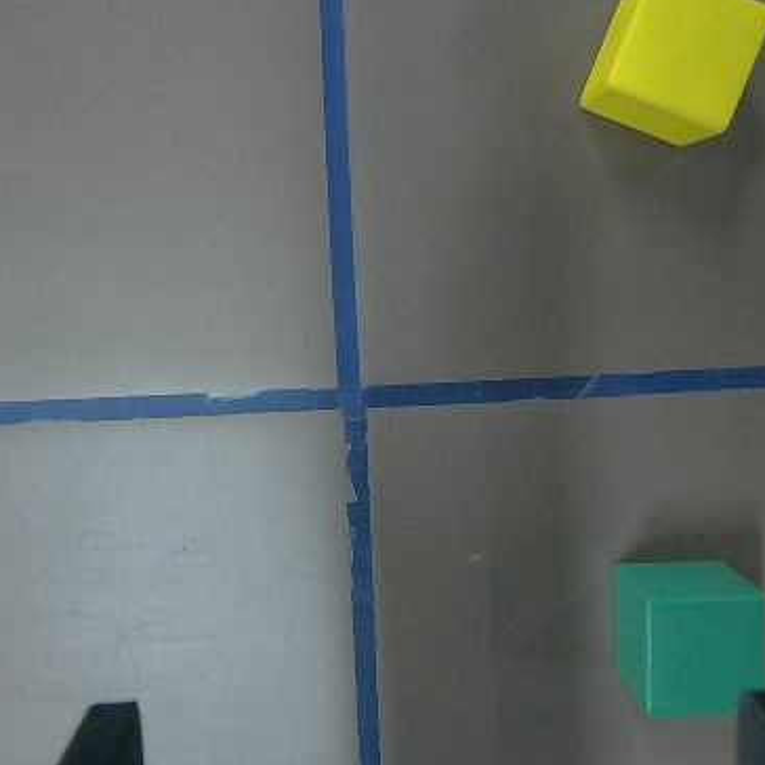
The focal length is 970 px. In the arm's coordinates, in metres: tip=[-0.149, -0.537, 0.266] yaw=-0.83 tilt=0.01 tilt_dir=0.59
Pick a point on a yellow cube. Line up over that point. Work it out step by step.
Yellow cube: at (684, 38)
Going straight down, the gripper lands at: (384, 442)
Offset right in the picture ≈ 0.111 m
Offset up in the picture ≈ 0.160 m
Picture right, in the arm's axes = (cos(yaw), sin(yaw)) = (cos(-0.83), sin(-0.83)) = (0.675, -0.738)
Picture up, in the arm's axes = (-sin(yaw), cos(yaw)) = (0.738, 0.675)
Move = offset right · picture right + offset up · picture up = 0.111 · (0.675, -0.738) + 0.160 · (0.738, 0.675) = (0.193, 0.026) m
Goal = tip + move = (-0.149, -0.537) + (0.193, 0.026) = (0.044, -0.511) m
Distance to move = √(0.193² + 0.026²) = 0.195 m
Lined up to begin with (within 0.02 m)? 0.195 ≥ 0.02, so no
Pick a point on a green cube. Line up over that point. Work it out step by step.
Green cube: at (690, 616)
Going straight down, the gripper lands at: (384, 442)
Offset right in the picture ≈ 0.121 m
Offset up in the picture ≈ -0.063 m
Picture right, in the arm's axes = (cos(yaw), sin(yaw)) = (cos(-0.83), sin(-0.83)) = (0.675, -0.738)
Picture up, in the arm's axes = (-sin(yaw), cos(yaw)) = (0.738, 0.675)
Move = offset right · picture right + offset up · picture up = 0.121 · (0.675, -0.738) + (-0.063) · (0.738, 0.675) = (0.035, -0.132) m
Goal = tip + move = (-0.149, -0.537) + (0.035, -0.132) = (-0.114, -0.669) m
Distance to move = √(0.035² + (-0.132)²) = 0.137 m
Lined up to begin with (within 0.02 m)? 0.137 ≥ 0.02, so no
